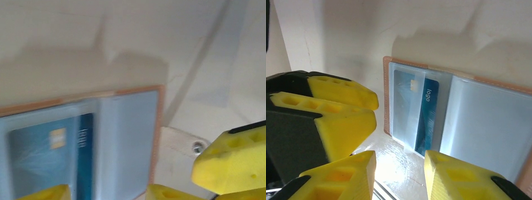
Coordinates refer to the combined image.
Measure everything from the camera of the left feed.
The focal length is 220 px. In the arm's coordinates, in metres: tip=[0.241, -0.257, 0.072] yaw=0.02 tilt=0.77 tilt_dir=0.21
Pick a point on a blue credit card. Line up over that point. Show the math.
Blue credit card: pixel (46, 153)
Where the gripper would land: (53, 158)
Offset right in the picture ≈ -0.004 m
Offset up in the picture ≈ 0.005 m
Picture right, in the arm's axes = (cos(yaw), sin(yaw)) = (cos(0.02), sin(0.02)) = (1.000, 0.020)
Picture up, in the arm's axes = (-sin(yaw), cos(yaw)) = (-0.020, 1.000)
Move = offset right × picture right + offset up × picture up = -0.004 × (1.000, 0.020) + 0.005 × (-0.020, 1.000) = (-0.004, 0.005) m
Target = tip + move = (0.241, -0.257) + (-0.004, 0.005) = (0.237, -0.252) m
Length of the move = √((-0.004)² + 0.005²) = 0.006 m
Lined up before moving (within 0.02 m)? 0.006 < 0.02, so yes
